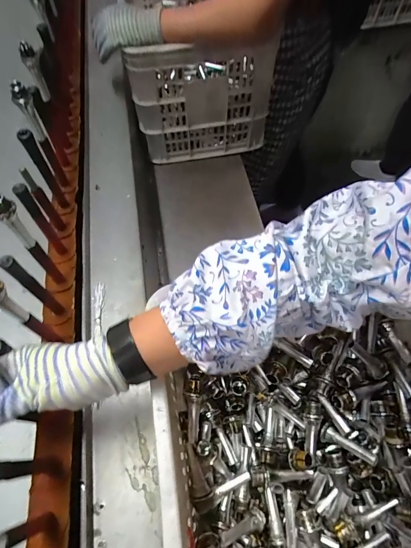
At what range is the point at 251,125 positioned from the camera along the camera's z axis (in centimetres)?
92.8

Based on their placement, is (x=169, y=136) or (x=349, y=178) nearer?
(x=169, y=136)

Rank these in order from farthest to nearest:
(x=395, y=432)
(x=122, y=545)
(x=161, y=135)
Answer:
(x=161, y=135) > (x=395, y=432) > (x=122, y=545)

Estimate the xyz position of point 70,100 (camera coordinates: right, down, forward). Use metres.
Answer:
(-0.318, -0.405, 0.768)

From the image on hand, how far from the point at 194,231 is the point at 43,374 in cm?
72.4

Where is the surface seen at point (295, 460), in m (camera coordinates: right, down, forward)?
(0.117, 0.244, 0.394)

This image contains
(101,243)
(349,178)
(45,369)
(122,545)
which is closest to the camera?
(45,369)

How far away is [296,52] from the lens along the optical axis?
0.901 metres

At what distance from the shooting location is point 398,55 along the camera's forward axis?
5.266 ft

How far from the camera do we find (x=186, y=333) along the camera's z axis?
26.5 cm

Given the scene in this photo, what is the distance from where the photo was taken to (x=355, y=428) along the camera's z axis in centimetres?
41.7

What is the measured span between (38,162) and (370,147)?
207.9cm

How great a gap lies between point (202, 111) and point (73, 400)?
0.839 meters

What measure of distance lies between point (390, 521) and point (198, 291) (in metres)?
0.352

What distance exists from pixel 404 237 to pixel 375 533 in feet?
1.215

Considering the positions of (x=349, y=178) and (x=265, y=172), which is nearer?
(x=265, y=172)

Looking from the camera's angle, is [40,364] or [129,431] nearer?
[40,364]

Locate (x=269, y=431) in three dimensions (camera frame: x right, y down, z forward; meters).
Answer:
(0.090, 0.225, 0.429)

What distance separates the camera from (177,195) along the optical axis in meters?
0.966

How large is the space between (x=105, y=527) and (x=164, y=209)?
0.766 meters

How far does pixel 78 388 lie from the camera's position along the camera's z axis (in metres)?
0.257

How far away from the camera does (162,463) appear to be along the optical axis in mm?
275

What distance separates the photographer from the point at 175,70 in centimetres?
79.3
